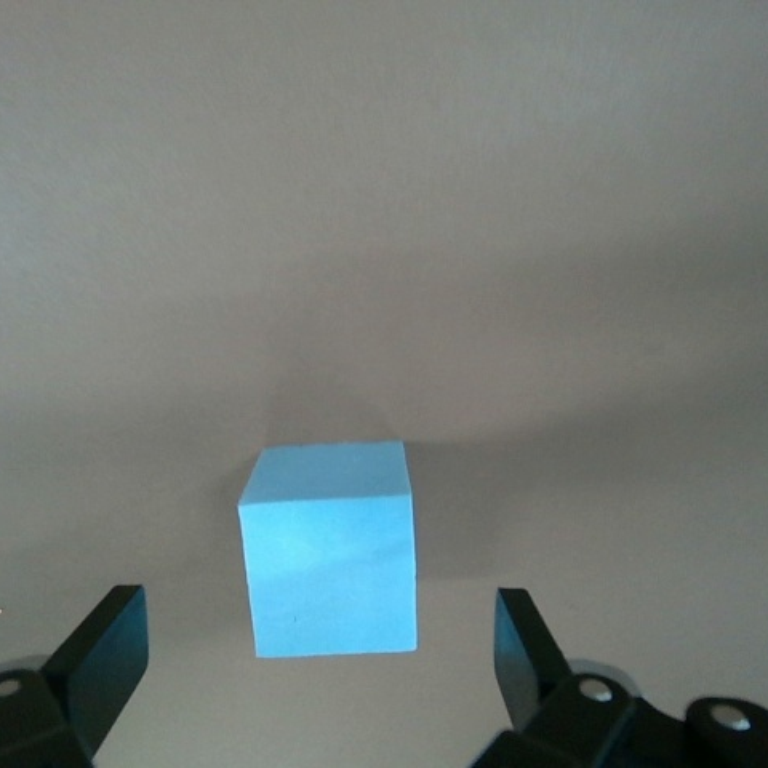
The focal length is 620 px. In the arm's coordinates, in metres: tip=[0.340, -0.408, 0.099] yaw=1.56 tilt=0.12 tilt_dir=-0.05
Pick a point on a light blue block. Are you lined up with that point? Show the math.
Light blue block: pixel (327, 511)
Spot straight below the gripper: (328, 546)
Gap right in the image ≈ 0.000 m
Gap up in the image ≈ 0.013 m
Image right, in the arm's axes = (cos(yaw), sin(yaw)) = (cos(1.56), sin(1.56)) = (0.011, 1.000)
Image up, in the arm's axes = (-sin(yaw), cos(yaw)) = (-1.000, 0.011)
Move = gap right · image right + gap up · image up = 0.000 · (0.011, 1.000) + 0.013 · (-1.000, 0.011) = (-0.013, 0.000) m
Target = tip + move = (0.340, -0.408) + (-0.013, 0.000) = (0.327, -0.408) m
Distance to move = √((-0.013)² + 0.000²) = 0.013 m
Lined up (within 0.02 m)? 0.013 < 0.02, so yes
